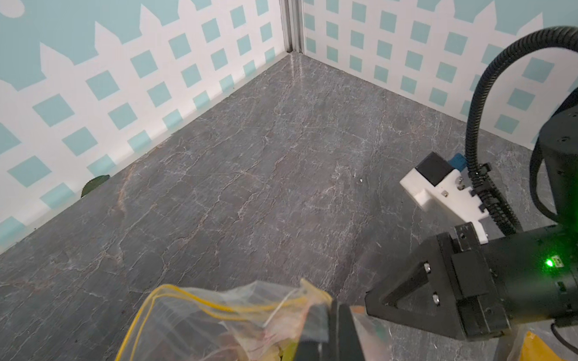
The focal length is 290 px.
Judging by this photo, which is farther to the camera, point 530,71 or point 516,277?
point 530,71

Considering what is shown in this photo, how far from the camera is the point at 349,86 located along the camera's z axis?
517 mm

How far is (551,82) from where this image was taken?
0.359 meters

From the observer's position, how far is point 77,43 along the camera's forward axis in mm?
376

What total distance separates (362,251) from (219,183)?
0.688 ft

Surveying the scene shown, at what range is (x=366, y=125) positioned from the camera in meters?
0.454

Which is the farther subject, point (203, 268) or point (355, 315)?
point (203, 268)

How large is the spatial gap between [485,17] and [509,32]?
0.038 meters

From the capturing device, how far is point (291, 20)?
1.932 ft

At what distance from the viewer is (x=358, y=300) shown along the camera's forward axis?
0.306 metres

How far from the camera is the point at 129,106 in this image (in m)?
0.456

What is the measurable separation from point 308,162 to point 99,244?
0.883 feet

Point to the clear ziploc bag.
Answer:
(196,324)

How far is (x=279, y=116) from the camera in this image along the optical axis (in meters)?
0.486

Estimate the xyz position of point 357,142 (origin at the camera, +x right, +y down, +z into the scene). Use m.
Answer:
(0.108, -0.055, 0.434)

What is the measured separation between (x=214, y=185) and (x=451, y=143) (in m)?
0.354

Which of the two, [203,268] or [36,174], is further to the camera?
[36,174]

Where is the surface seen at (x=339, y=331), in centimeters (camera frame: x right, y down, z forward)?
(1.5, 3.8, 8.2)
